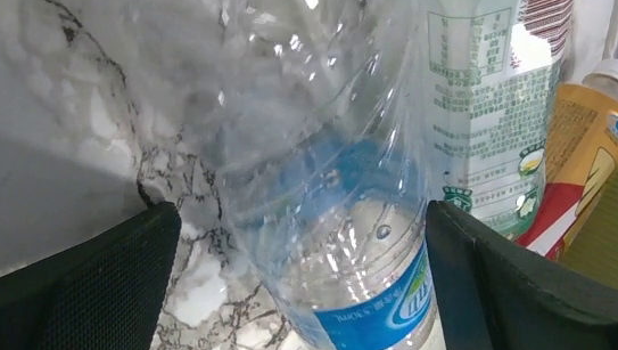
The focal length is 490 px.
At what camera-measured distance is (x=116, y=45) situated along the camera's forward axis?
0.385 feet

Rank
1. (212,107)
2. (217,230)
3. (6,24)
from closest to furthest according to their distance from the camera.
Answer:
(6,24)
(212,107)
(217,230)

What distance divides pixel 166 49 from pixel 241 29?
0.02m

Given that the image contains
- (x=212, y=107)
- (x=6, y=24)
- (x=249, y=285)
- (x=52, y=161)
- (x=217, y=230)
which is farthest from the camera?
(x=249, y=285)

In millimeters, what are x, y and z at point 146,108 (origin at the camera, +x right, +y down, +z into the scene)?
(-43, -18, 131)

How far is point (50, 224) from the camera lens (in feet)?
0.42

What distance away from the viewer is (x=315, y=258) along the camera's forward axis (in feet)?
0.48

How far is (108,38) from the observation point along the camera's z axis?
0.377 feet

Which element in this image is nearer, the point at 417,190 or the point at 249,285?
the point at 417,190

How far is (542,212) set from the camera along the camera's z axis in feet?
0.87

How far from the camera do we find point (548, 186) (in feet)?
0.89

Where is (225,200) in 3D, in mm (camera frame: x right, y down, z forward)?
(-28, 8, 167)

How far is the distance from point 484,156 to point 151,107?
0.330 ft

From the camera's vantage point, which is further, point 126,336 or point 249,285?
point 249,285

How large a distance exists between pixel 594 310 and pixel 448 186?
98mm

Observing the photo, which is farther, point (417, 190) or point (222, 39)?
point (417, 190)

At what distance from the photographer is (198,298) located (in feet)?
0.60

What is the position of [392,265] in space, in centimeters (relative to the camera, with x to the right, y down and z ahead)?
(2.6, 2.7, 15.2)

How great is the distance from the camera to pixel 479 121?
14.3 centimetres

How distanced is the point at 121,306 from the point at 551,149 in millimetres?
254

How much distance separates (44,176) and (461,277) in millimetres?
103

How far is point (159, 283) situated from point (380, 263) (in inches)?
2.50

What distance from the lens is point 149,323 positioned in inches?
4.98
